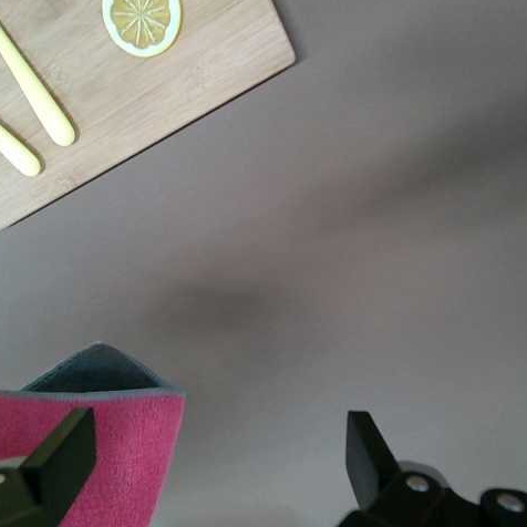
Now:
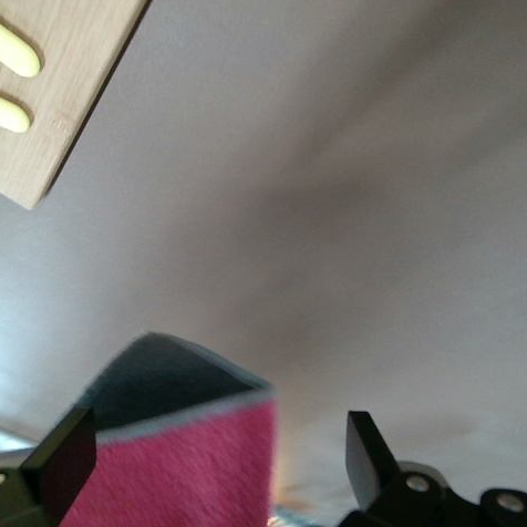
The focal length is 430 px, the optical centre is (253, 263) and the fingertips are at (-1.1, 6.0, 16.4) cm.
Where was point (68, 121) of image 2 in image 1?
[70, 182]
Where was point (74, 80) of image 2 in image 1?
[92, 159]
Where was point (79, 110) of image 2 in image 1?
[84, 178]
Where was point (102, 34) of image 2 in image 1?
[129, 142]
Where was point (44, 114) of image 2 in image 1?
[54, 171]
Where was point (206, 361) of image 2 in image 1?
[139, 369]
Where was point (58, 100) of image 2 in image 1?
[71, 166]
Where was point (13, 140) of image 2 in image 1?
[15, 178]
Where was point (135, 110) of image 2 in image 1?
[122, 193]
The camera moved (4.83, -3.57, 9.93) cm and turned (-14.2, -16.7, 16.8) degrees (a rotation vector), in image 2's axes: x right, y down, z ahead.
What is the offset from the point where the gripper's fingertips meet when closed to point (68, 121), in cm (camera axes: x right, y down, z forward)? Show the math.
Same point in image 1: (70, 182)
Lens distortion: small
With the camera's turn undone = (70, 182) rotated by (14.2, 16.7, -16.8) degrees = (167, 116)
Parallax in x = 167 - 68 = 99 px
Pixels from centre = 167 - 253 = -86 px
Depth = (focal length × move right - pixels from centre × move ahead) / parallax = (430 × 4.83 - (-86) × 9.93) / 99 = (2076.9 - (-853.98)) / 99 = 2930.88 / 99 = 29.6 cm
Right of the camera ≈ -12.9 cm
Down from the camera ≈ -9.9 cm
From the fingertips = (right, down, depth) - fingertips = (-12.9, -9.9, 29.6) - (-1.1, 6.0, 16.4) = (-11.8, -15.9, 13.2) cm
Between the fingers? no
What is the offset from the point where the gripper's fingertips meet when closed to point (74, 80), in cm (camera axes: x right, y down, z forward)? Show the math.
Same point in image 1: (92, 159)
Lens distortion: small
With the camera's turn undone = (92, 159) rotated by (14.2, 16.7, -16.8) degrees = (178, 86)
Parallax in x = 178 - 74 = 104 px
Pixels from centre = 178 - 253 = -75 px
Depth = (focal length × move right - pixels from centre × move ahead) / parallax = (430 × 4.83 - (-75) × 9.93) / 104 = (2076.9 - (-744.75)) / 104 = 2821.65 / 104 = 27.1 cm
Right of the camera ≈ -11.4 cm
Down from the camera ≈ -11.7 cm
From the fingertips = (right, down, depth) - fingertips = (-11.4, -11.7, 27.1) - (-1.1, 6.0, 16.4) = (-10.3, -17.7, 10.7) cm
Between the fingers? no
